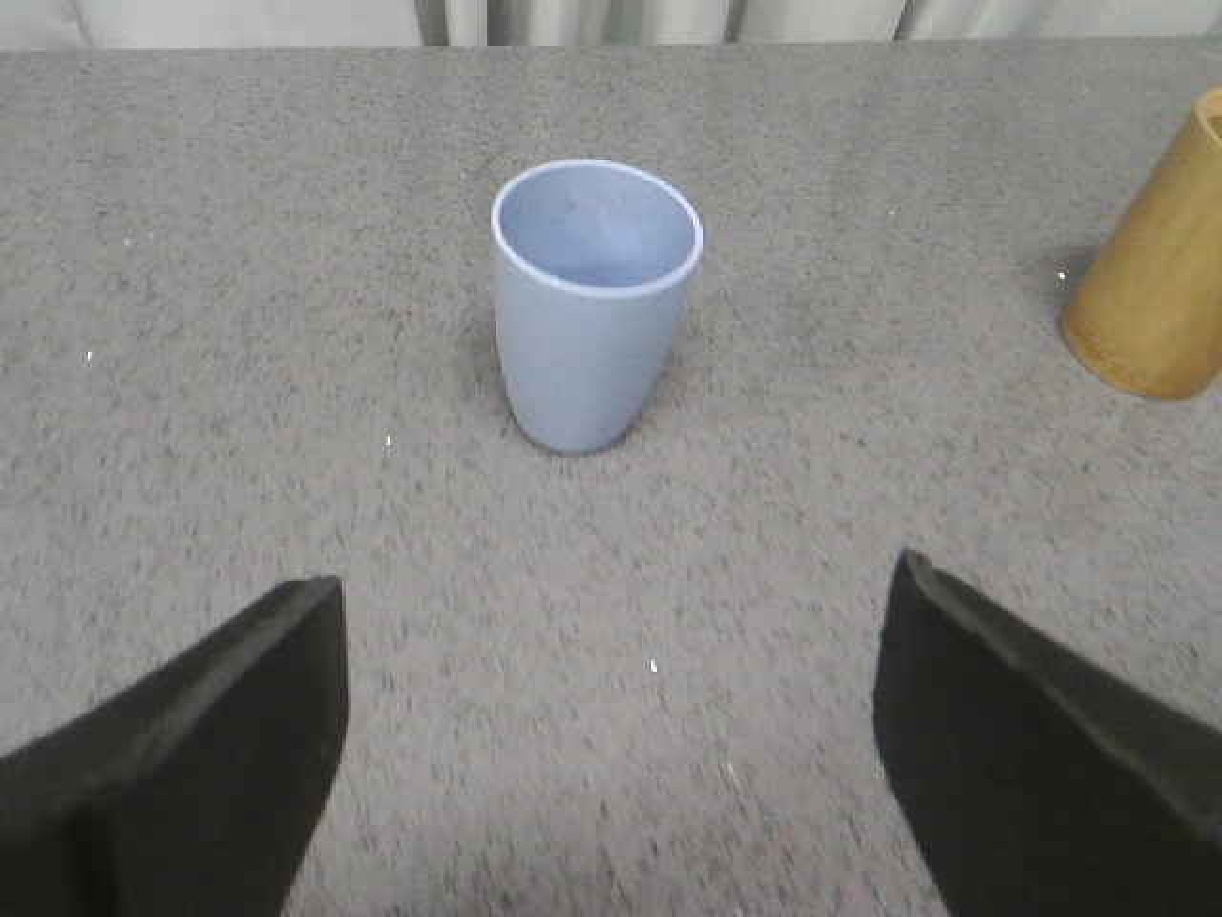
Prompt: From the camera's view, compared with the blue cup near (600,243), is the wooden cup near (1142,316) right or left?
Response: right

Prompt: Is the blue cup near (600,243) too big across to fit between gripper fingers set to 10 cm? Yes or no?
Response: no

